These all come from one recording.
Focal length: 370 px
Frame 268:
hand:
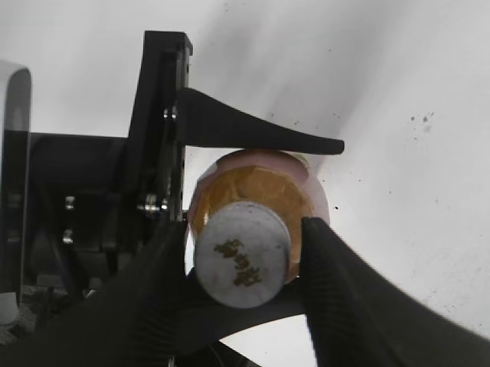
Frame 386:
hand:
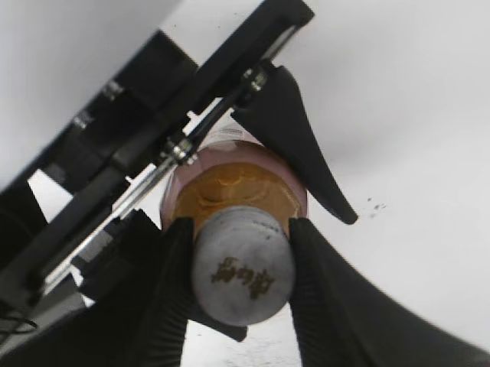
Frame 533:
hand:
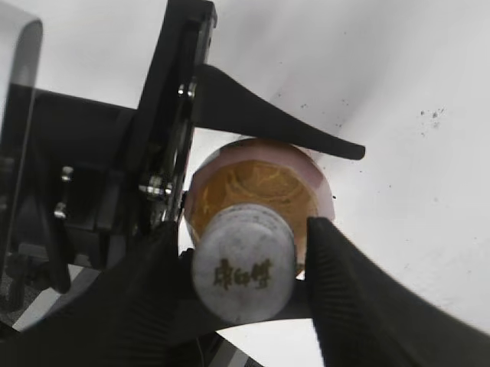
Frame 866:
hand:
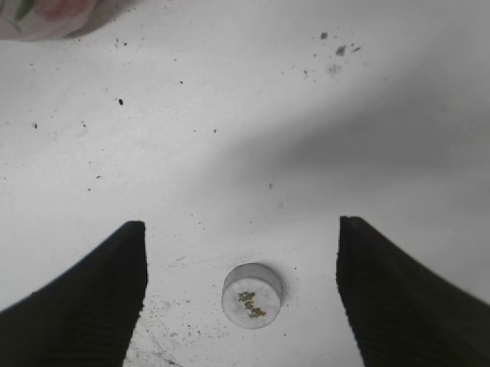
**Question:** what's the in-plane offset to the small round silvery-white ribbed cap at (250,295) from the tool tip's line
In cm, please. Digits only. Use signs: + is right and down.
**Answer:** 0.4, 5.5

